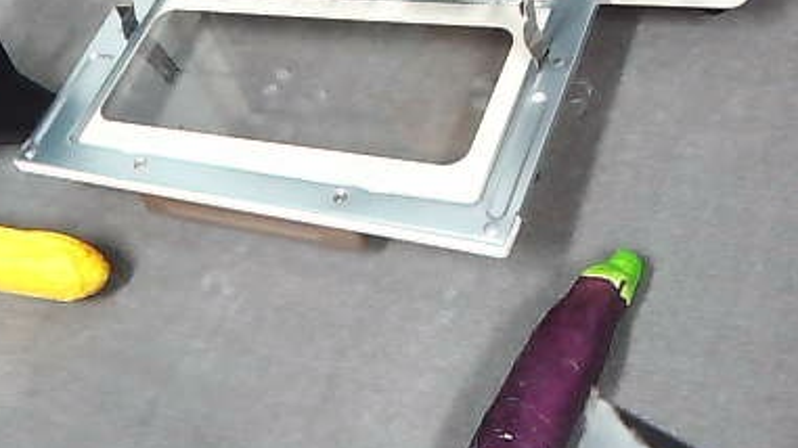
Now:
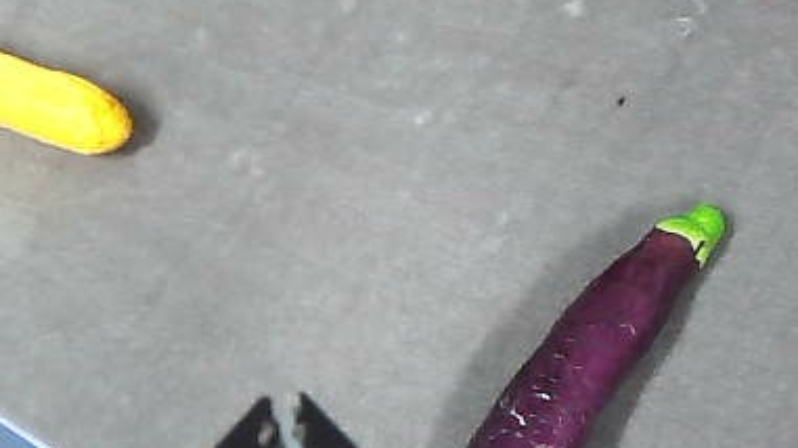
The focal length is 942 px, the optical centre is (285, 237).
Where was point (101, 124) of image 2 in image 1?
[81, 271]
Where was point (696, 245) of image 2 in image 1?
[618, 284]
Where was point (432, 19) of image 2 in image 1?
[362, 135]
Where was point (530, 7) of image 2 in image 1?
[445, 111]
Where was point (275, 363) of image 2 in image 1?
out of view
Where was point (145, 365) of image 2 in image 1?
out of view
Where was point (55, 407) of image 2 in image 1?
out of view
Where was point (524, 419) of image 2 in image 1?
out of view
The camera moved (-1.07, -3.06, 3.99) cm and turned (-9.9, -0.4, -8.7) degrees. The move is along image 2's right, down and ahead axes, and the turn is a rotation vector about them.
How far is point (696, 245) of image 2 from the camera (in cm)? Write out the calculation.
Same point in image 1: (618, 284)
Lens distortion: small
Without the rotation = (618, 284) rotated by (9.9, 0.4, 8.7) degrees = (627, 172)
Disparity in y = 172 - 245 = -73 px
Pixels from centre = 172 - 237 = -65 px
Depth = (focal length · move down - pixels from centre · move ahead) / disparity = (942 · (-3.06) - (-65) · 3.99) / (-73) = (-2882.52 - (-259.35)) / (-73) = -2623.17 / (-73) = 35.9 cm
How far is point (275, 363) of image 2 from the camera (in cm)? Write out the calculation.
Same point in image 1: out of view, so can't triangulate
Depth by eye ≈ 40.8 cm
